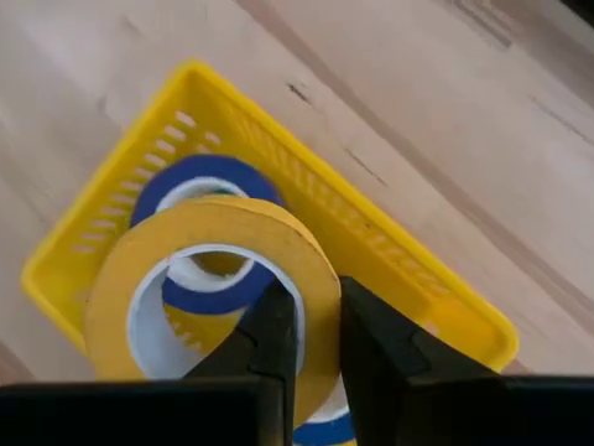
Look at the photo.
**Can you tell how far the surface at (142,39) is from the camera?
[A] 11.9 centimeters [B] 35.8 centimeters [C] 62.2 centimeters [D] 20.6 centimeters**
D

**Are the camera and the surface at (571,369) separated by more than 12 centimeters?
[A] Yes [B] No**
A

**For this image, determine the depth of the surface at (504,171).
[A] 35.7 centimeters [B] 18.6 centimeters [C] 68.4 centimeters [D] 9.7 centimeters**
B

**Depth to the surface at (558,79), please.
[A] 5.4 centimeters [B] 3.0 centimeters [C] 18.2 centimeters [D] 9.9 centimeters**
C

